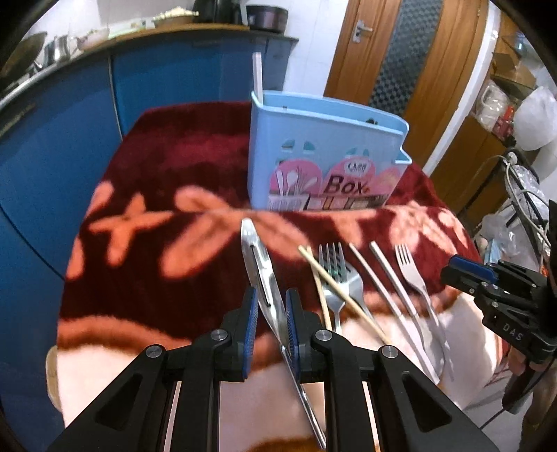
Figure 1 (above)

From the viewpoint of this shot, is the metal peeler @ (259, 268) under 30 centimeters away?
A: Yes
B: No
A
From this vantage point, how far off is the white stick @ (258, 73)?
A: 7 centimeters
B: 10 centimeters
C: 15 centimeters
C
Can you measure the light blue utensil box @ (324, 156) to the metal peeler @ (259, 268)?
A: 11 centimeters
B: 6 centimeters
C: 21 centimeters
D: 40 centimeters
A
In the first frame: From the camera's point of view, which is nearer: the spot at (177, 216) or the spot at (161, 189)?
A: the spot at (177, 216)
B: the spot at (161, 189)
A
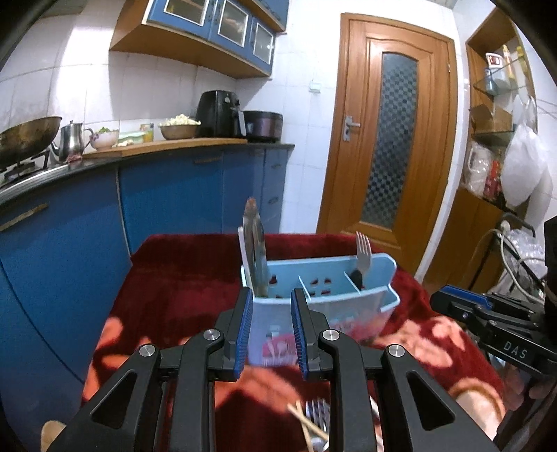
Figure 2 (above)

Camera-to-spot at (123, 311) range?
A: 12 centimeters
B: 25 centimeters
B
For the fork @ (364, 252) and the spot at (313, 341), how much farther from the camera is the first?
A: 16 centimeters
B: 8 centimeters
A
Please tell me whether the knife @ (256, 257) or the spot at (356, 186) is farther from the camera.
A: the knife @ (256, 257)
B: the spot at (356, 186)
B
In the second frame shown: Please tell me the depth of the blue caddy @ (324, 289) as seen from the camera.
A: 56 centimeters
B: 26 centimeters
B
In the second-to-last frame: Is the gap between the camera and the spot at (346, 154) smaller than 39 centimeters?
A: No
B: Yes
B
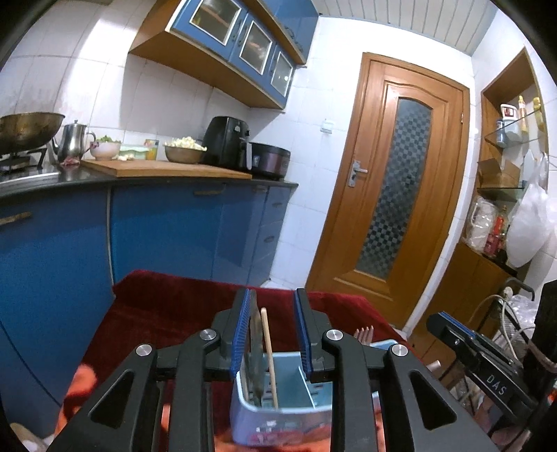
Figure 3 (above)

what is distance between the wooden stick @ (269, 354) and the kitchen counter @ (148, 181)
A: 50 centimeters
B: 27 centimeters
A
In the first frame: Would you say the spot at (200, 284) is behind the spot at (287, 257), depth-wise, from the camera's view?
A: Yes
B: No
B
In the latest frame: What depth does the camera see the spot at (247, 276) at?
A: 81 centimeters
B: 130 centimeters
B
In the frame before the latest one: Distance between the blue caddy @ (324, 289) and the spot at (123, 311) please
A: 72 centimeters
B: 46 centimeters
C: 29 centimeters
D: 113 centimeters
C
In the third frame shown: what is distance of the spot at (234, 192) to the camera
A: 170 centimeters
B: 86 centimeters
B
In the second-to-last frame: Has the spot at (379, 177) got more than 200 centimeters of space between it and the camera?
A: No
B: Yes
A
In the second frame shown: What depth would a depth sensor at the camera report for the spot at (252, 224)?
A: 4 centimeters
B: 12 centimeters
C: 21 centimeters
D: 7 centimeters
C
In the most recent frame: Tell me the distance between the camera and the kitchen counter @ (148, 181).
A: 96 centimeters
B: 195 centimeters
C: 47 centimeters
C
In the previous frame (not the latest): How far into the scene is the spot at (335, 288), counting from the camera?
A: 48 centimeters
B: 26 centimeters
B
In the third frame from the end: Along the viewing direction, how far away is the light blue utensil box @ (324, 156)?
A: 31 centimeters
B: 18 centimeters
B
